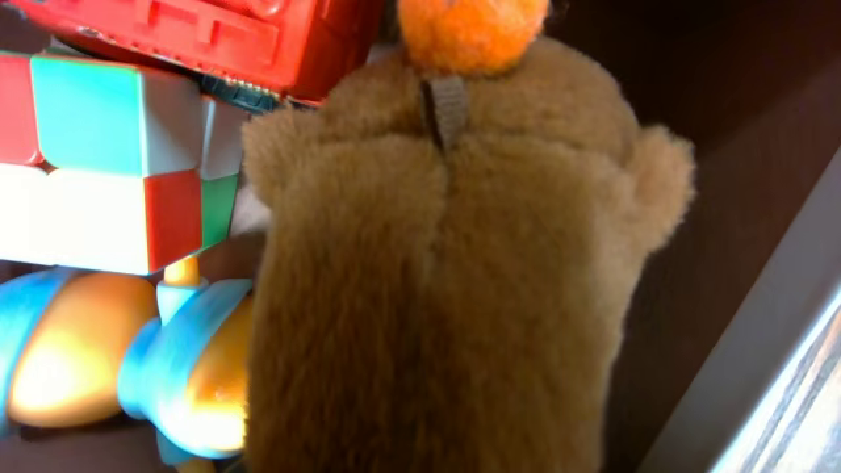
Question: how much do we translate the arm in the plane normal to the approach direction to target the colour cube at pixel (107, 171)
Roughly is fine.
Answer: Left 73 mm, then up 43 mm

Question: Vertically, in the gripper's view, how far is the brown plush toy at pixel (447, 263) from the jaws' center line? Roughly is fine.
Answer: Up 45 mm

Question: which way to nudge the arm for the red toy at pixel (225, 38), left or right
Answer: Left

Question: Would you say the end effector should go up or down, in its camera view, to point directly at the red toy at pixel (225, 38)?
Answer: Up

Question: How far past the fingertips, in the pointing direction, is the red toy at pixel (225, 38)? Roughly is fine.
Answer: Roughly 16 mm

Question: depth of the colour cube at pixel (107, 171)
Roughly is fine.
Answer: Roughly 99 mm

